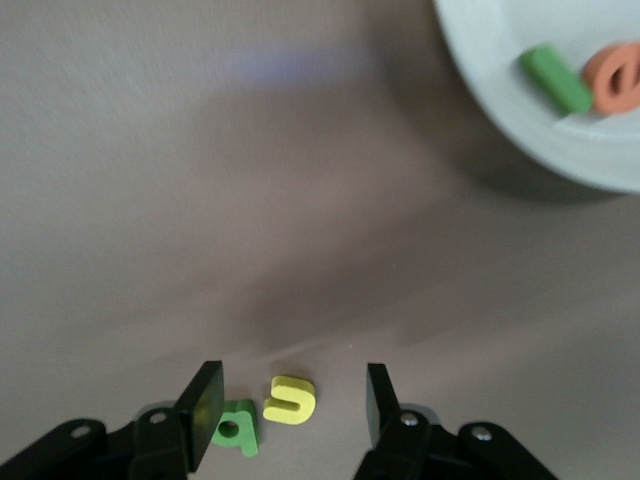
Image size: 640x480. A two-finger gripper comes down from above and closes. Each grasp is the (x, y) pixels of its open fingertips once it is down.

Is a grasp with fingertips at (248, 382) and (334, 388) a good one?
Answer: Yes

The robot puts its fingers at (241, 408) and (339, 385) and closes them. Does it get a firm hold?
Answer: No

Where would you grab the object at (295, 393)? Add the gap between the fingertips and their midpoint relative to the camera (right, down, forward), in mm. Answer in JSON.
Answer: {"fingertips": [[260, 364], [315, 426]], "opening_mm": 51, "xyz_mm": [-17, 80, 199]}

